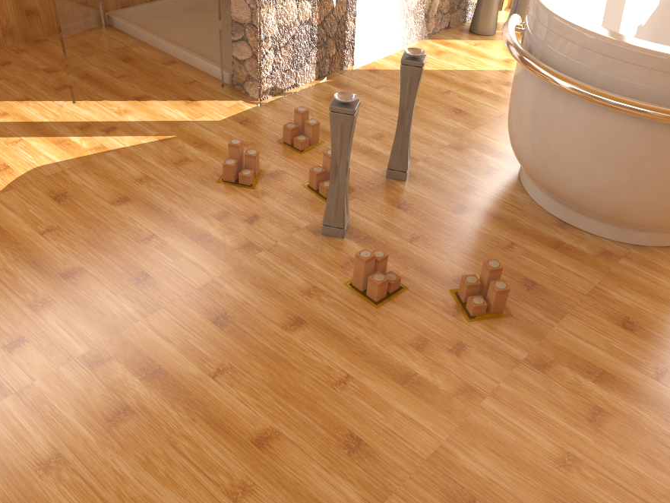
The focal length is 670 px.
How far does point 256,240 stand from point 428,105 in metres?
1.25

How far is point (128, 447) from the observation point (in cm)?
153

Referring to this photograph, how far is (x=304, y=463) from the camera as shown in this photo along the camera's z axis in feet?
5.01

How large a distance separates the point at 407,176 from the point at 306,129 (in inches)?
17.7

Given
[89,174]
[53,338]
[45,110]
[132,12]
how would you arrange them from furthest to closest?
1. [132,12]
2. [45,110]
3. [89,174]
4. [53,338]

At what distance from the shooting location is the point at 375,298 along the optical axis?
77.4 inches

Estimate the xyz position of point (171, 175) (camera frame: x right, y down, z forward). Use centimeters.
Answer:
(-59, -27, 244)

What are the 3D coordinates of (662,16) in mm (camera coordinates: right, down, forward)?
(1487, -1066, 3077)

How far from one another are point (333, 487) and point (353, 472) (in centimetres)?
6

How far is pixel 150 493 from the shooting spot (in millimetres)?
1443

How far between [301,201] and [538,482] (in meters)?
1.24

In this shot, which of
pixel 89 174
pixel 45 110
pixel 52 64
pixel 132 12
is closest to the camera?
pixel 89 174

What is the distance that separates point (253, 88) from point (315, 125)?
43cm

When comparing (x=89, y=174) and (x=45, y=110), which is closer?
(x=89, y=174)

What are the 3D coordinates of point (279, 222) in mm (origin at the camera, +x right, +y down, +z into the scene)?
(-187, -98, 2260)

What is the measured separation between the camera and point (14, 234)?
2.12 meters

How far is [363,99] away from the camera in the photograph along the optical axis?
3.04 m

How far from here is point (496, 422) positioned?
5.42 ft

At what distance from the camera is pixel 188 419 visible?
1602 millimetres

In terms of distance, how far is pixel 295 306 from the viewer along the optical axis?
1938 mm

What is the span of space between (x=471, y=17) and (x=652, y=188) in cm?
223

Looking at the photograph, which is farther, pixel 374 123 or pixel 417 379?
pixel 374 123

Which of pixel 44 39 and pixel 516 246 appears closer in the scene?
pixel 516 246
